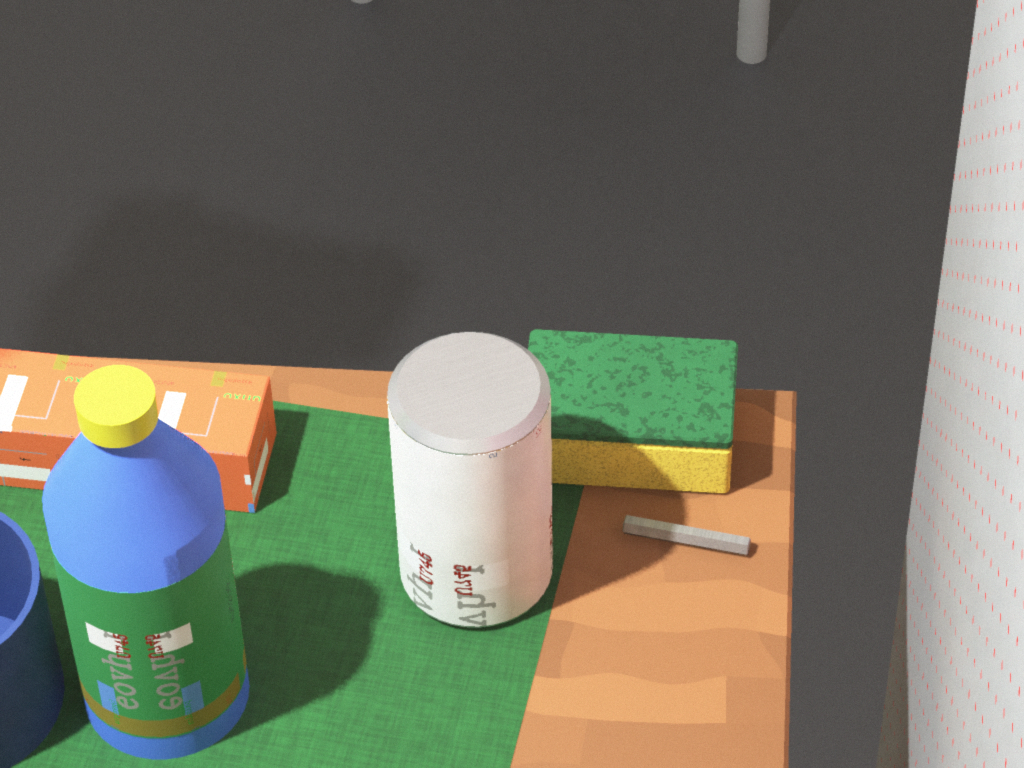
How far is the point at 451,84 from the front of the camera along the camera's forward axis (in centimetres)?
273.5

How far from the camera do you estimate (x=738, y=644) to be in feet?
4.10

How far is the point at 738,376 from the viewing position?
2.48 metres

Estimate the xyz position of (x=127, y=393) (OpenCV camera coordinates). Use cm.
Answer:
(-14.4, 0.4, 109.7)

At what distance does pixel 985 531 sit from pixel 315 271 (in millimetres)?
1584

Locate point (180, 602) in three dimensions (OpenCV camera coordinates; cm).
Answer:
(-12.9, 8.5, 114.3)

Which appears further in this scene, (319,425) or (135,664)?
(319,425)

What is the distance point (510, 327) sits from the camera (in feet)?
8.29

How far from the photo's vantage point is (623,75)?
107.83 inches

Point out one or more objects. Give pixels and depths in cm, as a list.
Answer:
- sponge [639, 409]: 128.8 cm
- can [472, 477]: 117.7 cm

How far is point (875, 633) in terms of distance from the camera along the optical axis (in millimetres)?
2303

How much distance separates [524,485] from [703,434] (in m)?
0.12

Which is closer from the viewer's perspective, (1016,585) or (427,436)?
(1016,585)

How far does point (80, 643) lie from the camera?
1.17m

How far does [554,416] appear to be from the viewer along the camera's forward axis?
4.220 ft

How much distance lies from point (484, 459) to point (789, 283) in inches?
55.69

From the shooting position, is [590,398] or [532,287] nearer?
[590,398]

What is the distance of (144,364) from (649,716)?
0.28 meters
